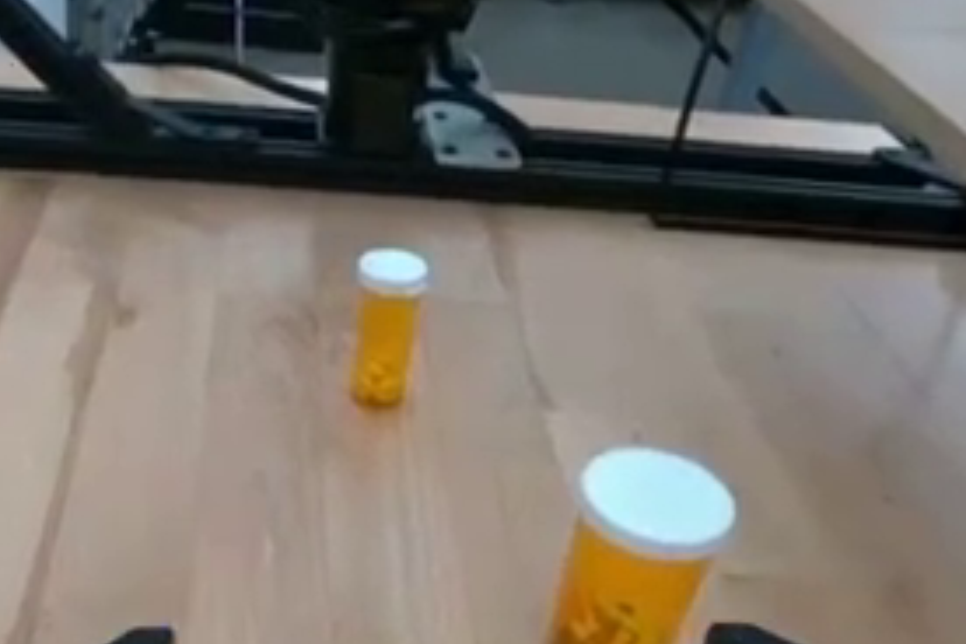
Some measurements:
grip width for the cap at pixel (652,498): 45 millimetres
